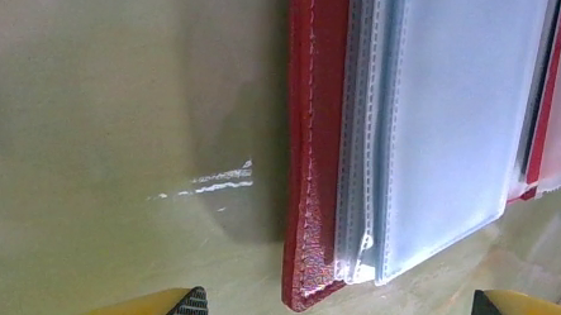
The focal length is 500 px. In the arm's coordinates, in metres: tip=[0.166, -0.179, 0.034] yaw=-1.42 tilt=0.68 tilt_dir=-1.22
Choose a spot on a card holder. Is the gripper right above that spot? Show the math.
Card holder: pixel (471, 52)
Where the gripper would land: (290, 242)
Error right in the picture ≈ 0.047 m
Error up in the picture ≈ 0.036 m
Picture right, in the arm's axes = (cos(yaw), sin(yaw)) = (cos(-1.42), sin(-1.42)) = (0.150, -0.989)
Picture up, in the arm's axes = (-sin(yaw), cos(yaw)) = (0.989, 0.150)
Move = error right × picture right + error up × picture up = 0.047 × (0.150, -0.989) + 0.036 × (0.989, 0.150) = (0.043, -0.041) m
Target = tip + move = (0.166, -0.179) + (0.043, -0.041) = (0.209, -0.220) m
Length of the move = √(0.043² + (-0.041)²) = 0.059 m
Lined up (within 0.02 m)? 0.059 ≥ 0.02, so no
